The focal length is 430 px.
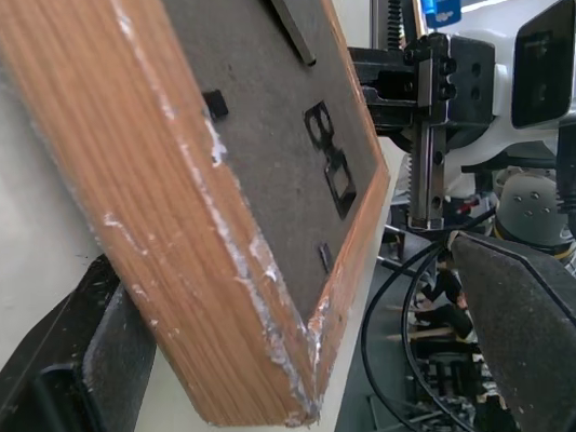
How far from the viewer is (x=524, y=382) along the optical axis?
74 mm

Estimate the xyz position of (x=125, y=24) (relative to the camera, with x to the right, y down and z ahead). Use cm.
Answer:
(-2.3, -2.8, 6.1)

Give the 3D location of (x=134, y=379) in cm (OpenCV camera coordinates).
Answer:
(-2.7, 2.9, 7.4)

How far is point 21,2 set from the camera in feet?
0.199

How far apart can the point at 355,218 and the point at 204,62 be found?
0.075 m

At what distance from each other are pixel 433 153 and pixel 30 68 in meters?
0.162

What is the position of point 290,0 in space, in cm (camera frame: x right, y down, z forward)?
(0.1, -5.9, 11.7)

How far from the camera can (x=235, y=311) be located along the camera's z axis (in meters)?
0.068

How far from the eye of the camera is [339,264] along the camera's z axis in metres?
0.110

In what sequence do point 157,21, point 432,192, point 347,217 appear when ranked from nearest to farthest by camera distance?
point 157,21 < point 347,217 < point 432,192

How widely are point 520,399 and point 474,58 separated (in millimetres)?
149

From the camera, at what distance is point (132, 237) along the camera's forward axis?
6.7 centimetres

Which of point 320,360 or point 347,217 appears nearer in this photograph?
point 320,360

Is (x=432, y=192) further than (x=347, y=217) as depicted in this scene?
Yes

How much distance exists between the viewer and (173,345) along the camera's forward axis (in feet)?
0.241

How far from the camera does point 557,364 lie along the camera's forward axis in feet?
0.221

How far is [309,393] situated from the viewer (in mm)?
75

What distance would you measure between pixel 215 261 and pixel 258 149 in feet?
0.096

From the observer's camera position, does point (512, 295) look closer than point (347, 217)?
Yes

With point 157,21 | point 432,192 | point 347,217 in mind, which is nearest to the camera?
point 157,21

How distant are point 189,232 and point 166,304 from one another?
14mm

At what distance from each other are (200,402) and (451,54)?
16.4 cm

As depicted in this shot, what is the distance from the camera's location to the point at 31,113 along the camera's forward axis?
68 mm
